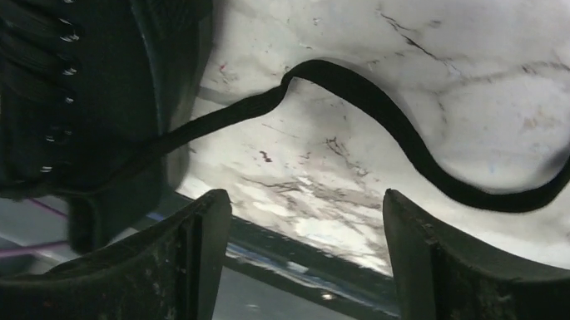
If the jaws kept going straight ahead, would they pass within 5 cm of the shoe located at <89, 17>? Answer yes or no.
No

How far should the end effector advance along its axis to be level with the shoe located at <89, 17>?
1.8 cm

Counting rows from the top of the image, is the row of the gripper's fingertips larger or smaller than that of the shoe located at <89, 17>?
Larger

